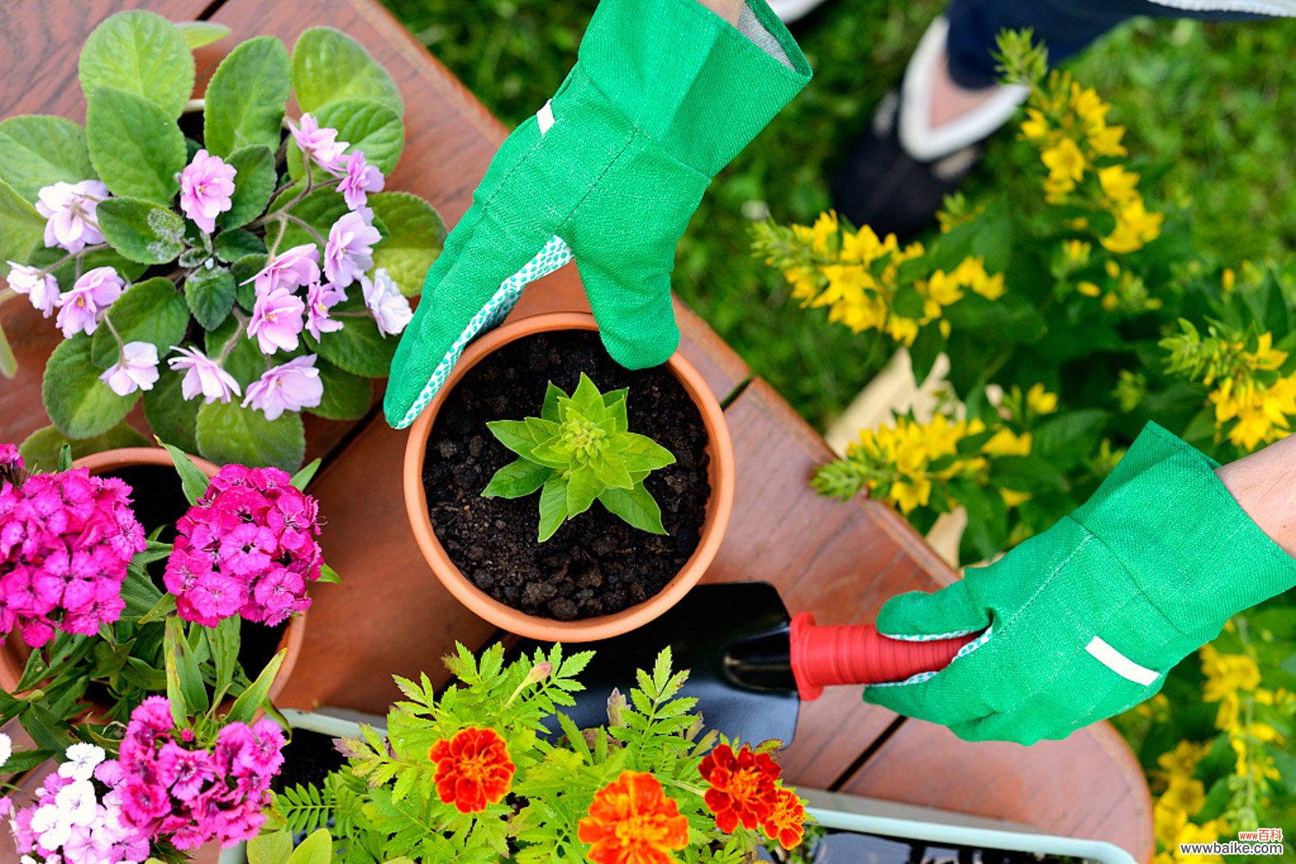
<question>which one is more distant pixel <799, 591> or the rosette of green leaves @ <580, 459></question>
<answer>Pixel <799, 591></answer>
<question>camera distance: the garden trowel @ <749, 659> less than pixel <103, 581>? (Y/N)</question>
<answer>N</answer>
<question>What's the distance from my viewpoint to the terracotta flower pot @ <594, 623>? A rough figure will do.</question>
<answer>627 mm</answer>
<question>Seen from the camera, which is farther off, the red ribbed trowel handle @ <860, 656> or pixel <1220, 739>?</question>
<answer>Pixel <1220, 739></answer>
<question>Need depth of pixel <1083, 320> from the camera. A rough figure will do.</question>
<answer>780 mm</answer>
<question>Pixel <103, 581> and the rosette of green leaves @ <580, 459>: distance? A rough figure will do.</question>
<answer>209 mm</answer>
